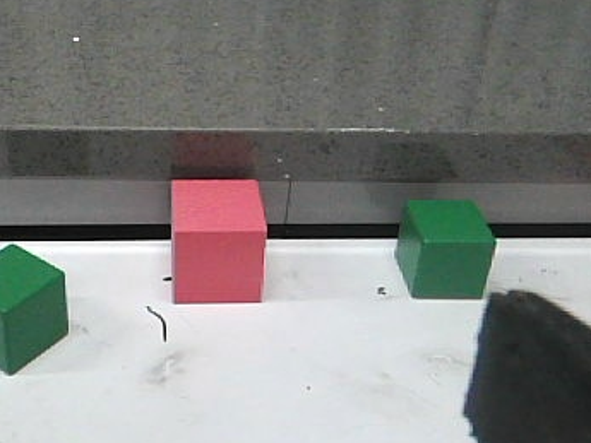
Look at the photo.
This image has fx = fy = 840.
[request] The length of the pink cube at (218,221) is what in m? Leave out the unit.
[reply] 0.081
